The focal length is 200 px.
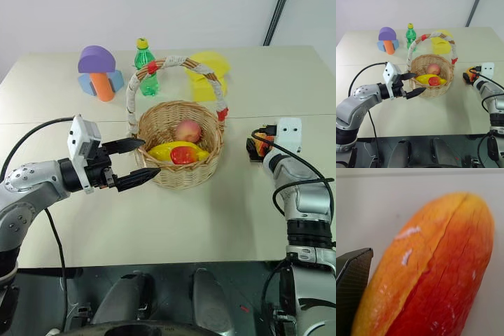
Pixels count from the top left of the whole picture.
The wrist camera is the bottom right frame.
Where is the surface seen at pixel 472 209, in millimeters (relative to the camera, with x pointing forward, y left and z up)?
(93, -25, 20)

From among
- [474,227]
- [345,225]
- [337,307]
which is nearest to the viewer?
[337,307]

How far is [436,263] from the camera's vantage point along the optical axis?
0.072 m

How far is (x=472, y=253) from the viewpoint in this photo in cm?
8.3

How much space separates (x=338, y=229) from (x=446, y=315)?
107 millimetres

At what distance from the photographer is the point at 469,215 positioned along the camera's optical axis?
0.296ft

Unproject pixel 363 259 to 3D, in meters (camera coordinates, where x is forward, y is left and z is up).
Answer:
(0.082, 0.024, -0.003)

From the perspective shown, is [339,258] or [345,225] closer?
[339,258]

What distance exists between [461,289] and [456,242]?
0.062 ft

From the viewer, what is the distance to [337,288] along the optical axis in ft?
0.204

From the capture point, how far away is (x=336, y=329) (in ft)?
0.200

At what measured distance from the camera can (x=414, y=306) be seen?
0.215ft

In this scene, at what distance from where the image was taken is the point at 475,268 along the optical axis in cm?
8.3

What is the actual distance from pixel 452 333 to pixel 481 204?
65 mm

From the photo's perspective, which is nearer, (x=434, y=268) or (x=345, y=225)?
(x=434, y=268)

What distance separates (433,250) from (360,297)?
3.3 centimetres

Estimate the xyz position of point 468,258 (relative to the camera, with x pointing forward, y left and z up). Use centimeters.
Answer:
(8.1, -2.0, -0.3)

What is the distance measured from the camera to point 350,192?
165 millimetres

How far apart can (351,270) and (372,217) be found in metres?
0.084

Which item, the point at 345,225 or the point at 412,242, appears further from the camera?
the point at 345,225

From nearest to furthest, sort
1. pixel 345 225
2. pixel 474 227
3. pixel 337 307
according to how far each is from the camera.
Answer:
pixel 337 307 → pixel 474 227 → pixel 345 225

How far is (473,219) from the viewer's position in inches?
3.58
